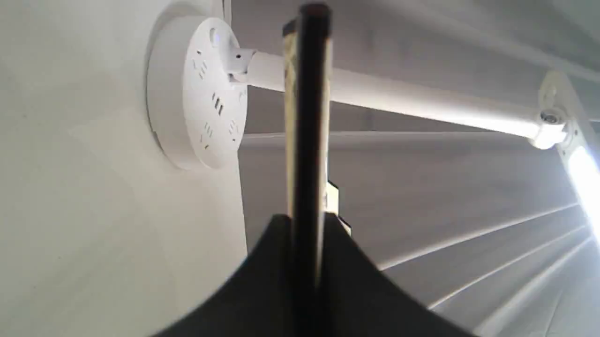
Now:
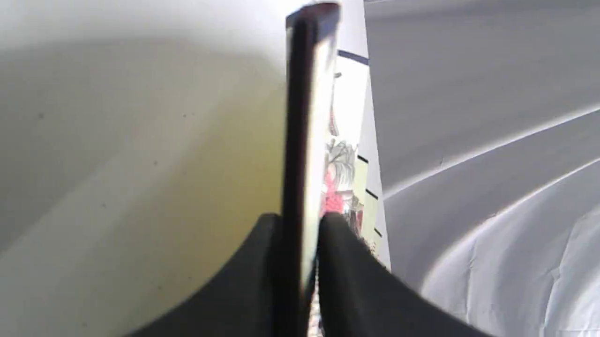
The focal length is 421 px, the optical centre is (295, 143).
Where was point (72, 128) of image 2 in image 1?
out of view
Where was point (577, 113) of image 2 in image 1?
[447, 243]
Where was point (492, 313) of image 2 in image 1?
out of view
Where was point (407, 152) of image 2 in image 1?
hidden
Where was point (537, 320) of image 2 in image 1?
out of view
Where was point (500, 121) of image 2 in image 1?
[386, 246]
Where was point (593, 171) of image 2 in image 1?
[466, 296]
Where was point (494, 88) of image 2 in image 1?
[380, 216]
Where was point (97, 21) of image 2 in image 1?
[15, 217]
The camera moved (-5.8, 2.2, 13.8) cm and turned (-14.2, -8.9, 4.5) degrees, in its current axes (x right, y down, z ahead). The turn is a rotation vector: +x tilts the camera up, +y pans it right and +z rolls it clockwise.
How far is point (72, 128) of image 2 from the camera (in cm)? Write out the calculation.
In image 1: out of view, so can't triangulate
Estimated depth ≈ 10.5 cm
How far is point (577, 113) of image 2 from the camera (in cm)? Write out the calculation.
In image 1: (447, 243)
Lens distortion: small
With the camera's turn undone = (447, 243) rotated by (14.2, 8.9, -4.5) degrees = (525, 125)
Disparity in x = 525 - 577 = -52 px
Pixels from centre = 525 - 295 = 230 px
Depth = (focal length × move right - pixels from centre × move ahead) / disparity = (421 × (-5.8) - 230 × 13.8) / (-52) = (-2441.8 - 3174) / (-52) = -5615.8 / (-52) = 108.0 cm
